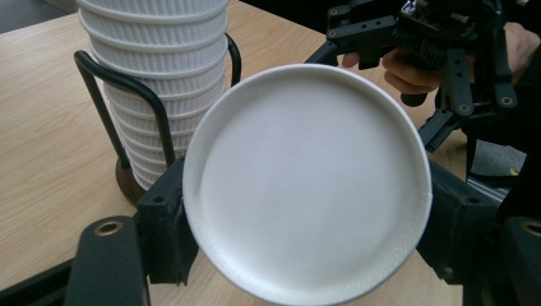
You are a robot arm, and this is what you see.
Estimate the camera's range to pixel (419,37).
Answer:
Looks like 19.2 centimetres.
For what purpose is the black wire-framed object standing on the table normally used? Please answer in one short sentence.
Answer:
It is normally used to hold a stack of items upright and keep them tidy.
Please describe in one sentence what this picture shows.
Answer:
The picture shows a round white object held between black gripper jaws above a light wooden table, with a stack of ribbed white cups in a dark holder and a person's hand gripping a black mechanical device behind it.
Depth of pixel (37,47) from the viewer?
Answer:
Close to 35.6 centimetres.
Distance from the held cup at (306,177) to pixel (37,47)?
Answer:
My estimate is 44.3 centimetres.
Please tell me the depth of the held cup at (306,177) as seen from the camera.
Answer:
About 7.6 centimetres from the camera.
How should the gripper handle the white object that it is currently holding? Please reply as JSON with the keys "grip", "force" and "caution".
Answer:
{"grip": "hold it by opposite sides", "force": "gentle", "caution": "avoid squeezing hard enough to deform it"}
